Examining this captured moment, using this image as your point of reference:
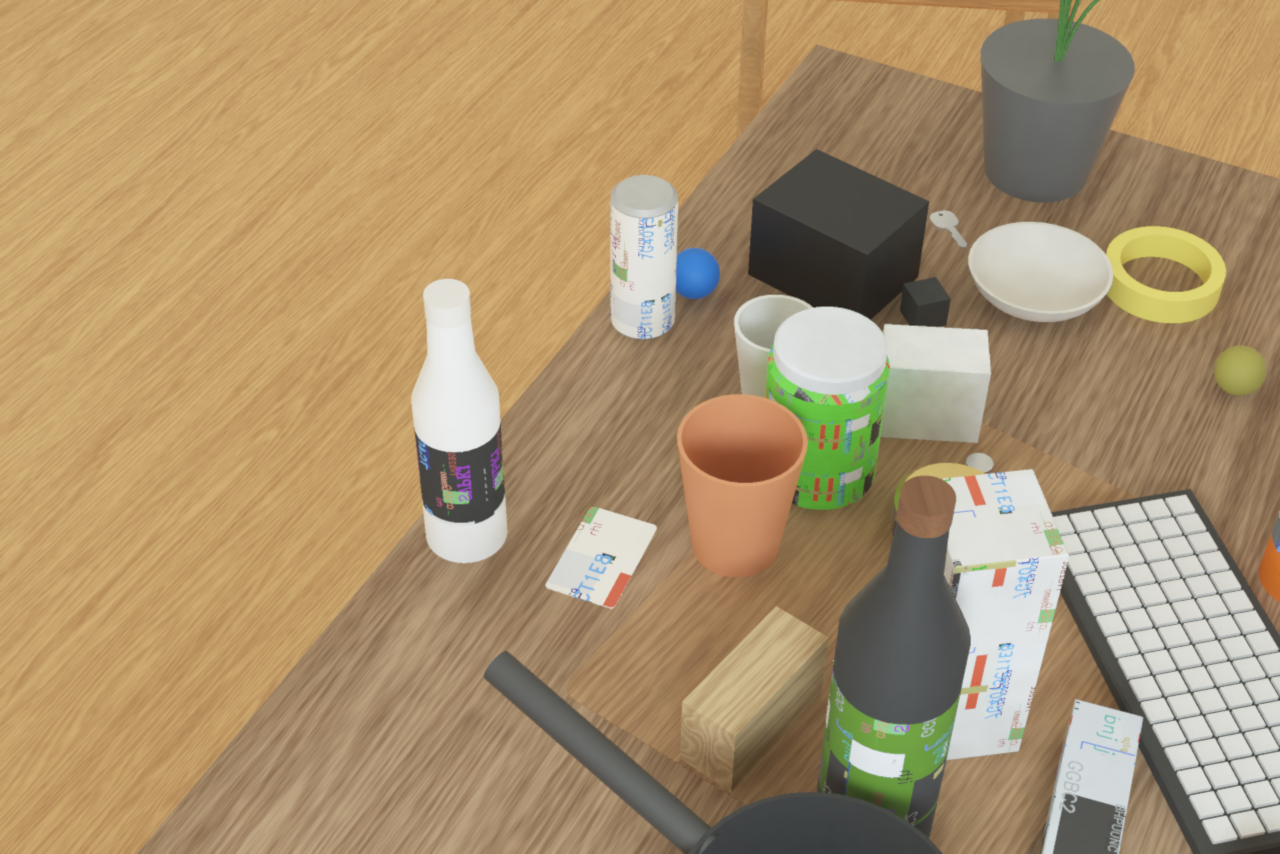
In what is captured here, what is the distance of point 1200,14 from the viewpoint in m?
3.07

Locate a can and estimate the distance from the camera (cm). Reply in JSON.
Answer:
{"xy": [643, 256], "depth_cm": 144.8}

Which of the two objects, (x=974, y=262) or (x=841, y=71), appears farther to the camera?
(x=841, y=71)

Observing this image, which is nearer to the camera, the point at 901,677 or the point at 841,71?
the point at 901,677

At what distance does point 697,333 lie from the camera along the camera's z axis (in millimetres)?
1521

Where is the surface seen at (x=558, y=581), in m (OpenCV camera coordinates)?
(-0.059, 0.111, 1.327)

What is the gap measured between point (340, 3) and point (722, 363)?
180.3cm

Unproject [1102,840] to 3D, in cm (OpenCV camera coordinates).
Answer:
(28.4, 25.4, 112.9)

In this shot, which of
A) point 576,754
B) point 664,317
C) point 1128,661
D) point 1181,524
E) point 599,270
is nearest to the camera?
point 576,754

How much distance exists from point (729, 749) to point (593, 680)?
0.13m

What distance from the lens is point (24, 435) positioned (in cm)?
234.3

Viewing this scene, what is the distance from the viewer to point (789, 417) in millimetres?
1296

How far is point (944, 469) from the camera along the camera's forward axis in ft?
4.47

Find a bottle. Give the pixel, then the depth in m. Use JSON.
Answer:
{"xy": [899, 668], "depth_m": 1.027}

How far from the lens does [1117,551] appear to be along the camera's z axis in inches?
52.35

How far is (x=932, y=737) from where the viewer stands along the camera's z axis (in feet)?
3.52

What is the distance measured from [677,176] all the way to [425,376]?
1556 millimetres

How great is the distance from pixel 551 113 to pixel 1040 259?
1.41m

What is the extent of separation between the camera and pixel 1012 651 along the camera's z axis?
1.15 metres
